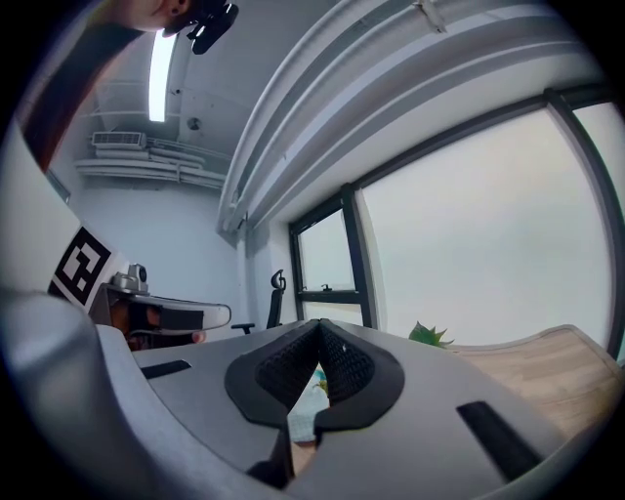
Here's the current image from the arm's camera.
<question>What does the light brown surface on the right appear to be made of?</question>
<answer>Wood or wood-look laminate</answer>
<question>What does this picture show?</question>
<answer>A fisheye view past a gripper's dark, textured fingers into a room with large frosted windows, ceiling pipes and an office chair.</answer>
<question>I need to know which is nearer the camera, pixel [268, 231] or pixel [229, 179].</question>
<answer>Pixel [229, 179].</answer>
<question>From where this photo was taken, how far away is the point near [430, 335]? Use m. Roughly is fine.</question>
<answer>0.29m.</answer>
